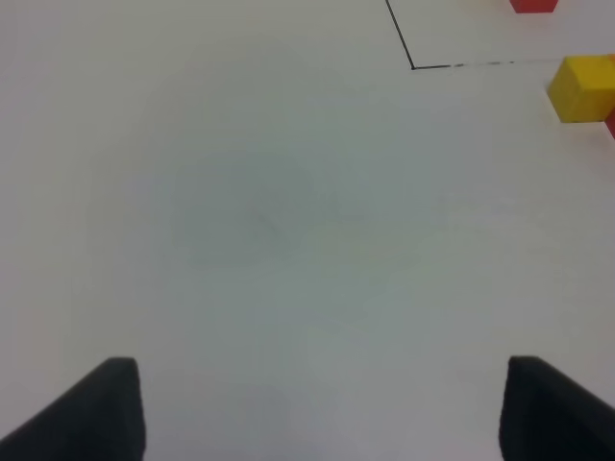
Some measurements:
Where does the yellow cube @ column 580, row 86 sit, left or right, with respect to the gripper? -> right
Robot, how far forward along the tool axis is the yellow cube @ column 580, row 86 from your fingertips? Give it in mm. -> 371 mm
